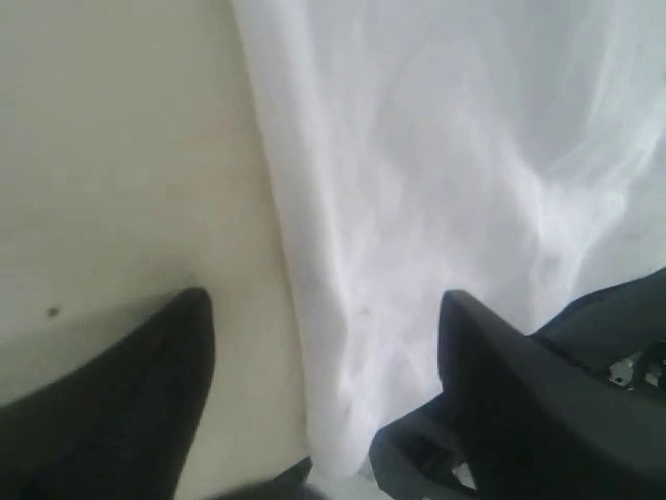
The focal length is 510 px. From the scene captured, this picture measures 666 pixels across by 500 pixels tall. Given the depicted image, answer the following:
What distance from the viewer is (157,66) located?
95 mm

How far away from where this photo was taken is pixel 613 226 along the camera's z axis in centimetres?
22.3

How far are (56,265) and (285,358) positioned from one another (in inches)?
2.90

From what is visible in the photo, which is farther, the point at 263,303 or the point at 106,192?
the point at 263,303

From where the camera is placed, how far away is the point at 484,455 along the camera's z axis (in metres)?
0.089

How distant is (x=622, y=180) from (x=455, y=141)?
0.102 m

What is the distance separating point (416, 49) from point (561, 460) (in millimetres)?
97

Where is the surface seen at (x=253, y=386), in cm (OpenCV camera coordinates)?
(-2.3, 4.8, 15.3)

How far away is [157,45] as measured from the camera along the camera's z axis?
93 millimetres

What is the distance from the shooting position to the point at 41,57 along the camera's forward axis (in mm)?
84

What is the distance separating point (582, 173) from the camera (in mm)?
192

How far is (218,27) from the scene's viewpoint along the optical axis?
97 mm

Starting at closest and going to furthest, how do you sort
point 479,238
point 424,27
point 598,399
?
1. point 598,399
2. point 424,27
3. point 479,238

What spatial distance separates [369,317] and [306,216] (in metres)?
0.048

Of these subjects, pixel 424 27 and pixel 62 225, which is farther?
pixel 424 27

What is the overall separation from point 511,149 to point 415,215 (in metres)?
0.039

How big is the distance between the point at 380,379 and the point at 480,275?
2.06 inches

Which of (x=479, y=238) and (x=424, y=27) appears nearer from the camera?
(x=424, y=27)

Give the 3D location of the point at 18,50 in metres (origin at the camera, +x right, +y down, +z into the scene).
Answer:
(-0.050, -0.028, 0.082)

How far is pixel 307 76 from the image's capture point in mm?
113

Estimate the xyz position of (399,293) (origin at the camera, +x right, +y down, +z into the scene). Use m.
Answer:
(0.022, 0.022, 0.167)

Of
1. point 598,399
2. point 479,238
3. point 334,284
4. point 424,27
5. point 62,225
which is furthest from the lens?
point 479,238

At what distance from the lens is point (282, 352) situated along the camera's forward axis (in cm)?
15.3
